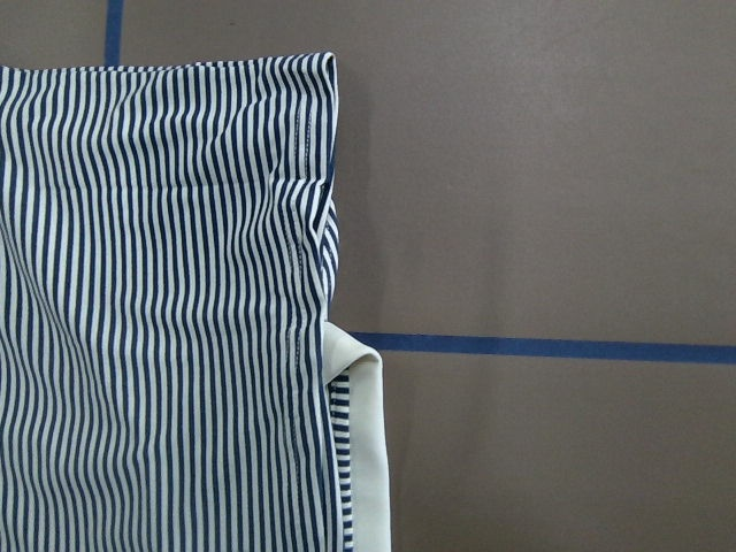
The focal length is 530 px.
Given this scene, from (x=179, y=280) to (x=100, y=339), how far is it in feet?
0.178

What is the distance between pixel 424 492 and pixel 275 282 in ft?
0.465

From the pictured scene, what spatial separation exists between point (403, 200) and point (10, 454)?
0.877 feet

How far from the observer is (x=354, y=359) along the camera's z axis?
10.85 inches

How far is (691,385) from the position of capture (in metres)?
0.286

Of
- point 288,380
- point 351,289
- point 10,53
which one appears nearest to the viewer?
point 288,380

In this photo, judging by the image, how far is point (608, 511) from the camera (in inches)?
11.20

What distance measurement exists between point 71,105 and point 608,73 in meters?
0.313

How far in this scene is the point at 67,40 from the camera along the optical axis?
1.060ft

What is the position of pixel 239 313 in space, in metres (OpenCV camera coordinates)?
(-0.071, 0.022, 0.293)

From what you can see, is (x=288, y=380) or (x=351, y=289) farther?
(x=351, y=289)

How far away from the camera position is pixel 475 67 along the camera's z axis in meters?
0.305

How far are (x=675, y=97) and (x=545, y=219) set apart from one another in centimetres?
10.0

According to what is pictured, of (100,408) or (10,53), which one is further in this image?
(10,53)

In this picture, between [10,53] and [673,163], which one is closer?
[673,163]

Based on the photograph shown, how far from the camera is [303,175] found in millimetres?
295

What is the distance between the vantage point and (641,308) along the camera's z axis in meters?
0.290

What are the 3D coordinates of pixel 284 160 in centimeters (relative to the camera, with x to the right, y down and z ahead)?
(-4.7, -6.3, 29.6)

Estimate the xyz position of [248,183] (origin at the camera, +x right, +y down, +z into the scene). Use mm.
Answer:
(-69, -52, 304)

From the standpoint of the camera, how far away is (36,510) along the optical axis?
0.998 ft

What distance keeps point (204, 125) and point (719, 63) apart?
29.2 centimetres

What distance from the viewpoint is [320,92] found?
0.980 feet

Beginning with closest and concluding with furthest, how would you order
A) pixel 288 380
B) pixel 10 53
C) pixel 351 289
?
pixel 288 380 < pixel 351 289 < pixel 10 53
